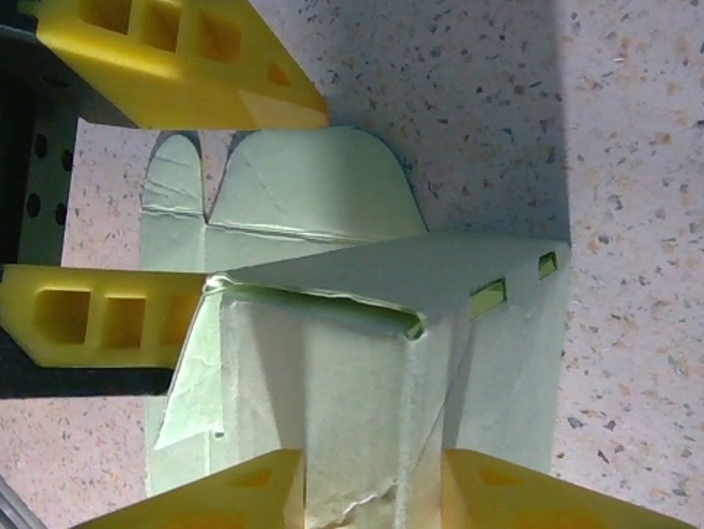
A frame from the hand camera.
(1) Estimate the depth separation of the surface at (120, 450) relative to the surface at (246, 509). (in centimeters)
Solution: The surface at (120, 450) sits 21.6 cm further back.
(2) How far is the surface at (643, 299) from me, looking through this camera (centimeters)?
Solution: Roughly 15.3 cm from the viewpoint.
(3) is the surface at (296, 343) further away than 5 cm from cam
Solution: Yes.
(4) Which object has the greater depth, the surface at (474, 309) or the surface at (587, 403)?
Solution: Farther: the surface at (587, 403)
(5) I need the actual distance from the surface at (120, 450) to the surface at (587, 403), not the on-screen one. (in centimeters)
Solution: Just about 22.7 cm.
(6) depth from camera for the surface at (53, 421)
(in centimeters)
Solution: 31.6 cm, roughly.
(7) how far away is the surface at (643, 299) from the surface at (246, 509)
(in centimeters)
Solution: roughly 12.5 cm
